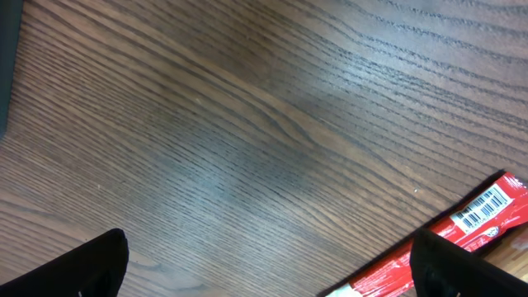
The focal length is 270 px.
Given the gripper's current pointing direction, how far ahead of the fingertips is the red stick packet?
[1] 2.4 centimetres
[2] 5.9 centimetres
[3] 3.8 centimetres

[2] 5.9 centimetres

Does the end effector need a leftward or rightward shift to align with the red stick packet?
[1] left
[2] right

[2] right

